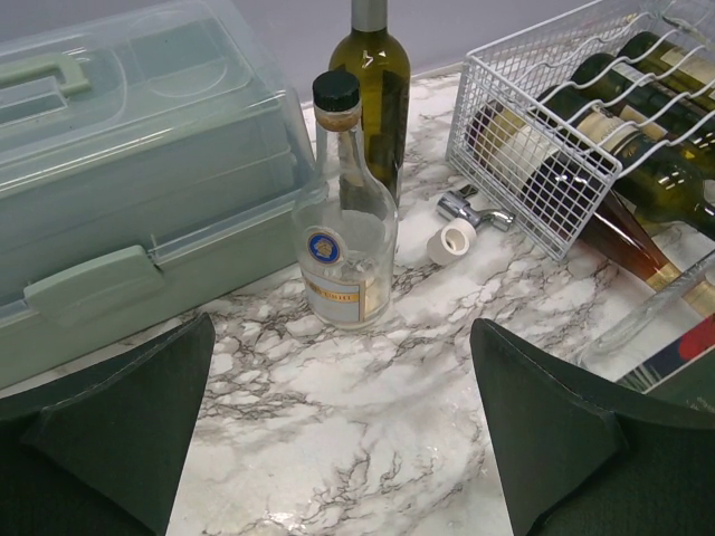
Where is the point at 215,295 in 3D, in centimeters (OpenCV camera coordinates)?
(-15.5, 2.3, 46.2)

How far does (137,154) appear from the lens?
1.016 ft

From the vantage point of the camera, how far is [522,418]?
0.103 metres

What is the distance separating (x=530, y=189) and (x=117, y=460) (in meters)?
0.478

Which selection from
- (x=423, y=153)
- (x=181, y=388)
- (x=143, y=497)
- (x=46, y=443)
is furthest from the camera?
(x=423, y=153)

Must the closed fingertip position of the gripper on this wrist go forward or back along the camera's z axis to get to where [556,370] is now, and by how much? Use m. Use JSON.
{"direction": "back", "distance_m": 0.052}

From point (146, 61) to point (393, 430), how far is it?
0.377 m

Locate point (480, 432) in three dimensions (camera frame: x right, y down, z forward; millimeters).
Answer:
(108, 144, 395)

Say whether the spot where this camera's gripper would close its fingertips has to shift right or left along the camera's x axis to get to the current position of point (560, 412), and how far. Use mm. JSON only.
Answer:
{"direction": "right", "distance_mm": 45}

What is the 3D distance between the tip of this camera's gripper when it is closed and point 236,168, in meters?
0.256

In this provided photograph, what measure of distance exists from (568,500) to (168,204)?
0.347 m

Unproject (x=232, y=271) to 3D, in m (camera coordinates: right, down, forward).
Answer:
(-0.129, -0.002, 0.440)

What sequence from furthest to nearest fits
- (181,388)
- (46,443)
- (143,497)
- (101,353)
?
1. (101,353)
2. (181,388)
3. (143,497)
4. (46,443)

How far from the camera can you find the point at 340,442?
392 mm

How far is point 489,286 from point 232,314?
27.8 centimetres

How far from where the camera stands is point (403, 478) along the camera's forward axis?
37.5 centimetres

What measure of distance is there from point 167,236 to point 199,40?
168 millimetres

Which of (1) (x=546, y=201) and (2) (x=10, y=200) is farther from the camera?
(1) (x=546, y=201)

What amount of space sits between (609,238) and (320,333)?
0.316 m

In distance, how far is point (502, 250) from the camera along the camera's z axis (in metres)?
0.503

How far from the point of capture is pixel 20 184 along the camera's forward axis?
284 mm

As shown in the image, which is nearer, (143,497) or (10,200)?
(143,497)

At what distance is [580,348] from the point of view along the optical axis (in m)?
0.437

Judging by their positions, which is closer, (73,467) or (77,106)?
(73,467)

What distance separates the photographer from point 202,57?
0.354 metres

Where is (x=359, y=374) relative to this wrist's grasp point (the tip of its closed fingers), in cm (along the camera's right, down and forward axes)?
(0.5, 8.0, 27.7)

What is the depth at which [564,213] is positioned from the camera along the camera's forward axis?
1.497 feet
